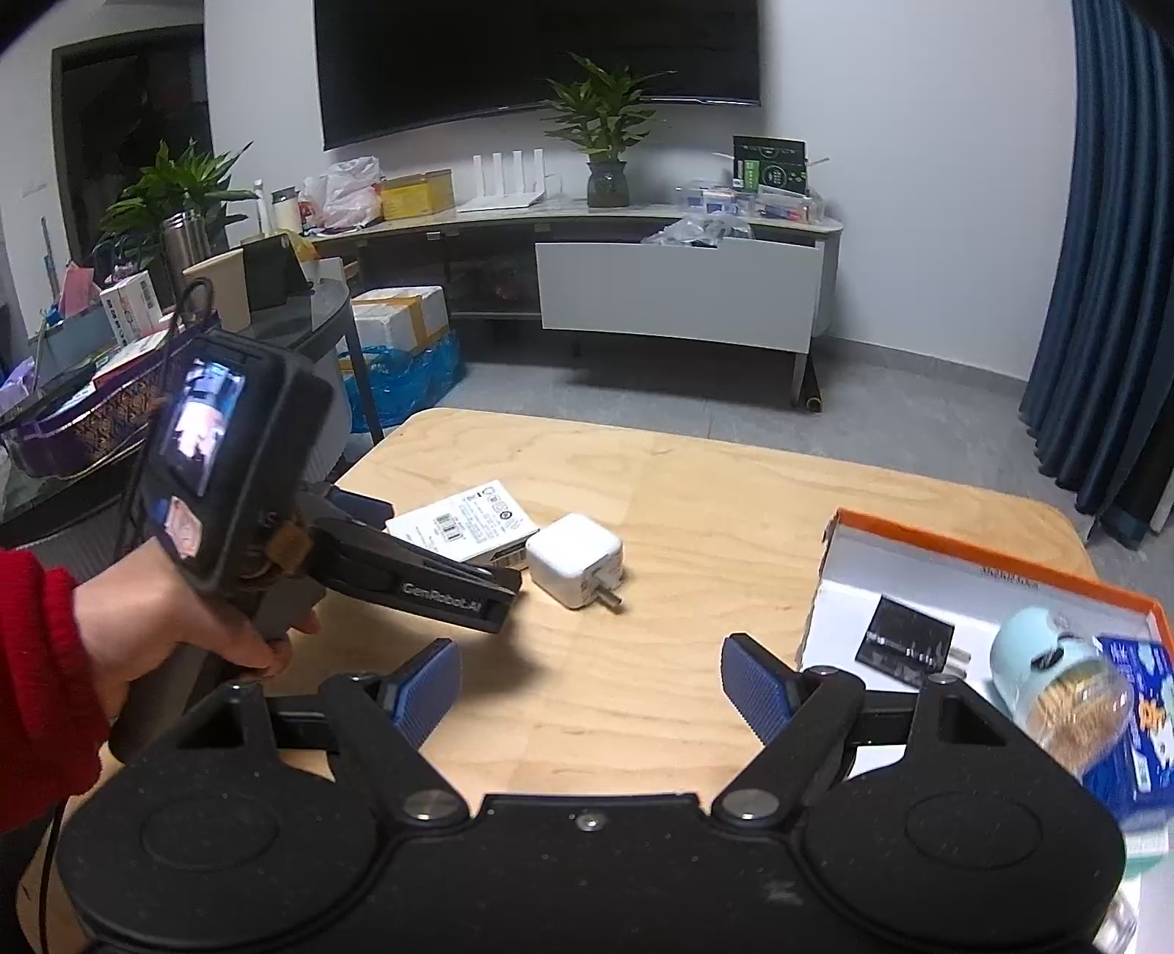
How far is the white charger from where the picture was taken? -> 0.266 metres
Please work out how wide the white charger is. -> 0.048 metres
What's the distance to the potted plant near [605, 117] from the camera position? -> 0.983 metres
